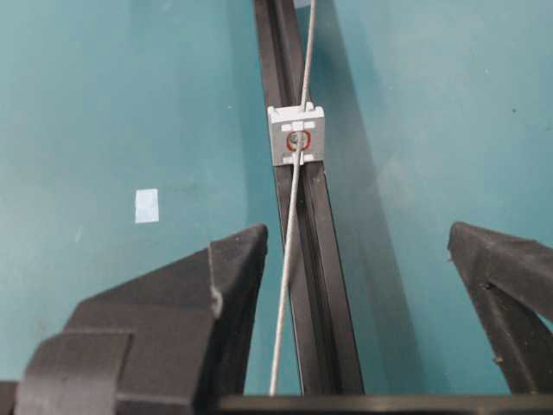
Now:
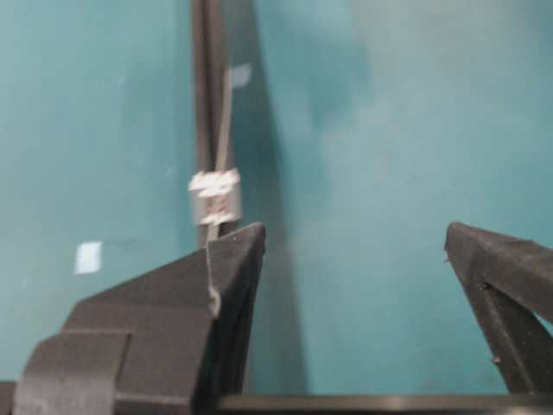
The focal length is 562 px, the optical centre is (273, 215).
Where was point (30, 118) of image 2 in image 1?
[72, 52]
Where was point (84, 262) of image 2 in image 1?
[142, 211]
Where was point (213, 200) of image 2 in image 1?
[297, 135]
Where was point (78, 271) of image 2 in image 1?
[138, 220]
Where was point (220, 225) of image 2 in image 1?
[303, 165]
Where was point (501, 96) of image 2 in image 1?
out of view
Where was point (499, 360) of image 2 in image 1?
on the gripper
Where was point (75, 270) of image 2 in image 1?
[135, 219]
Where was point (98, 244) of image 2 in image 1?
[154, 192]
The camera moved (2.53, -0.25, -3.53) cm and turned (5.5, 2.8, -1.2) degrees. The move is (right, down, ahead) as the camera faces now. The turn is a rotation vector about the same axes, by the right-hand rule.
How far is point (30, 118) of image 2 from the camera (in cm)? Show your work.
Same point in image 1: (72, 52)
Lens distortion: small
Without the rotation = (72, 52) rotated by (-5.5, -2.8, 1.2) degrees = (48, 102)
Parallax in x = 48 − 30 = 18 px
Pixels from centre = 48 − 273 = -225 px
Depth = (focal length × move right − pixels from centre × move ahead) ÷ parallax = (562 × 2.53 − (-225) × (-3.53)) ÷ 18 = (1421.86 − 794.25) ÷ 18 = 627.61 ÷ 18 = 34.9 cm
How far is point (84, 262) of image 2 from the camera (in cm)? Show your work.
Same point in image 1: (142, 211)
Lens distortion: small
Without the rotation = (142, 211) rotated by (-5.5, -2.8, 1.2) degrees = (112, 262)
Parallax in x = 112 − 84 = 28 px
Pixels from centre = 112 − 273 = -161 px
Depth = (focal length × move right − pixels from centre × move ahead) ÷ parallax = (562 × 2.53 − (-161) × (-3.53)) ÷ 28 = (1421.86 − 568.33) ÷ 28 = 853.53 ÷ 28 = 30.5 cm
